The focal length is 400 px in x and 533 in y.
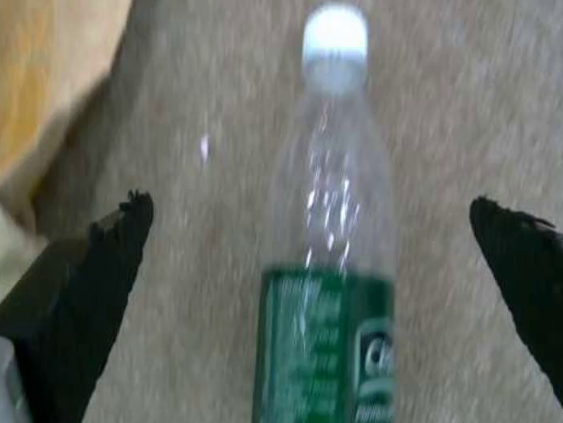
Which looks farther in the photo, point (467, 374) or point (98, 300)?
point (467, 374)

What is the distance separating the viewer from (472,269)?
0.20 m

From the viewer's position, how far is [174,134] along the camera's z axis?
20.5 cm

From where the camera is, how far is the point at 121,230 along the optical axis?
10.4cm

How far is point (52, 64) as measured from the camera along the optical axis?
6.73 inches

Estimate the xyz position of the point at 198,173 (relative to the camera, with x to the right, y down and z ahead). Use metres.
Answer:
(-0.043, -0.015, 0.203)

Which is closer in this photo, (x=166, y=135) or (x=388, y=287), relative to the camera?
(x=388, y=287)

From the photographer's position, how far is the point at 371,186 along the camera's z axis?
0.549 feet

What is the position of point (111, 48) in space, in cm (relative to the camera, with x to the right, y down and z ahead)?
(-7.8, -5.6, 17.8)

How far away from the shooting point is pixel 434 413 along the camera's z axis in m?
0.19

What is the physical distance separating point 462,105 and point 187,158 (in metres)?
0.15

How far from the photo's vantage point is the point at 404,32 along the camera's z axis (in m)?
0.22

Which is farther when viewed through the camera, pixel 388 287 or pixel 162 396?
pixel 162 396

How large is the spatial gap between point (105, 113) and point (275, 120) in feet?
0.29

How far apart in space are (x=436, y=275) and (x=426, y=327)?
0.81 inches

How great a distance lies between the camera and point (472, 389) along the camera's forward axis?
0.20 metres

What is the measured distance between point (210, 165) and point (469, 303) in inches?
5.69

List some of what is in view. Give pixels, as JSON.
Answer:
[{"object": "clear bottle", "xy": [327, 347]}]
